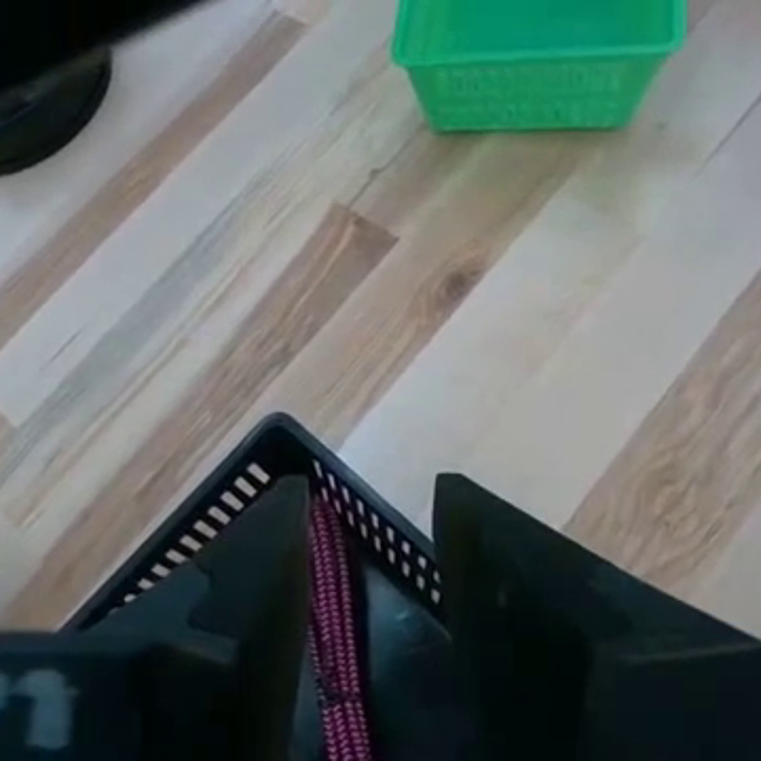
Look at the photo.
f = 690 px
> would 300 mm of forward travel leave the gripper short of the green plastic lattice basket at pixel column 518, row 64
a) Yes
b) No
b
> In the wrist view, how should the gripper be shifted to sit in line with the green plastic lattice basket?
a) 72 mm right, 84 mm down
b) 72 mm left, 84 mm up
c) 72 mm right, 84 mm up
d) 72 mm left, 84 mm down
c
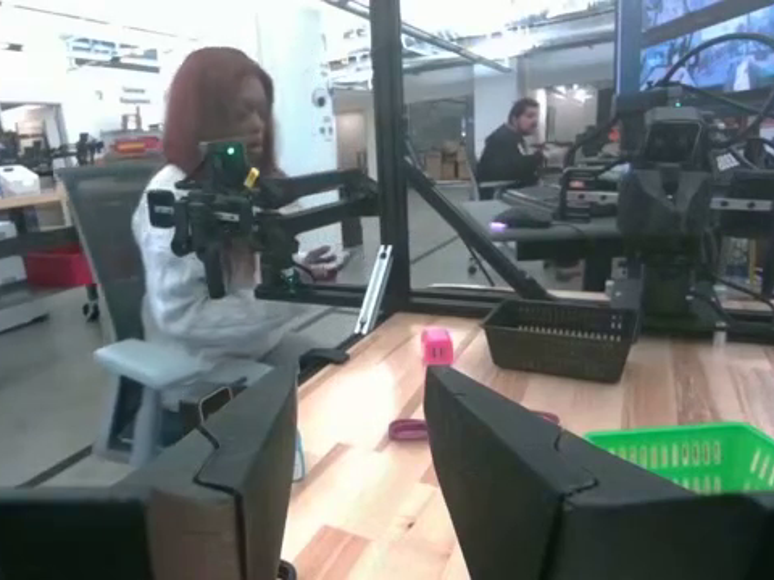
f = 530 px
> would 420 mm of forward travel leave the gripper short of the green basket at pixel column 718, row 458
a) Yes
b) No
b
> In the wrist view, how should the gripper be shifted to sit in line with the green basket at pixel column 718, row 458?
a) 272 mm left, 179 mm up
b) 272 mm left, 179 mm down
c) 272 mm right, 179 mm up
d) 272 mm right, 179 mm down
d
